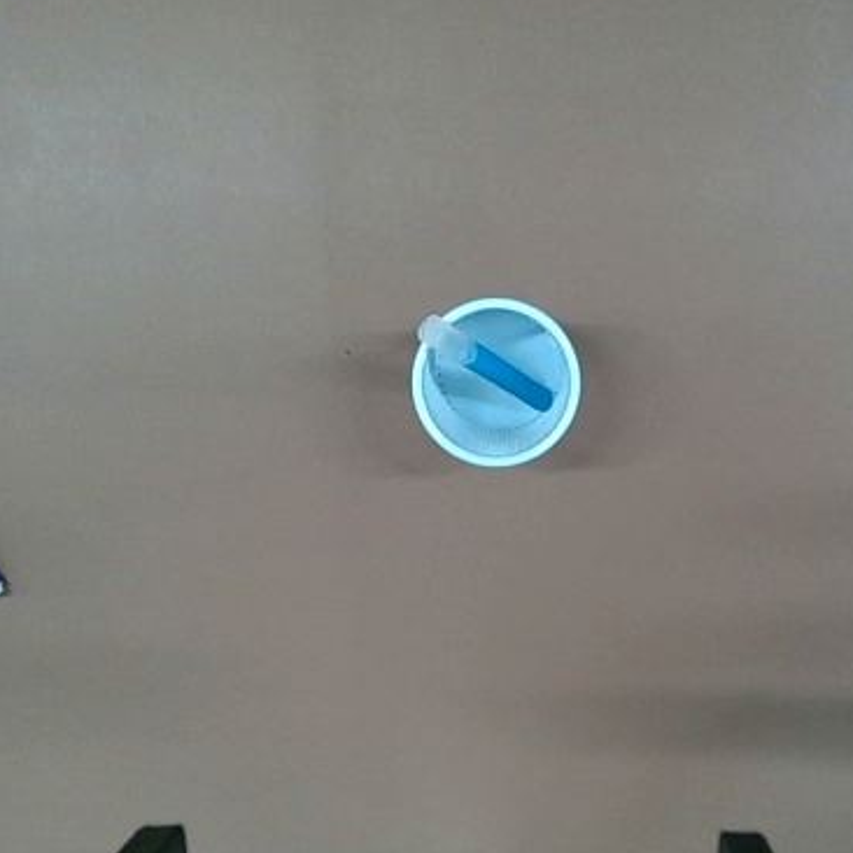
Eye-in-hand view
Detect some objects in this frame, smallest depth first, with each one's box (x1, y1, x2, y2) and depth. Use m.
- blue marker: [417, 317, 555, 413]; 0.475 m
- light blue cup: [413, 298, 580, 468]; 0.582 m

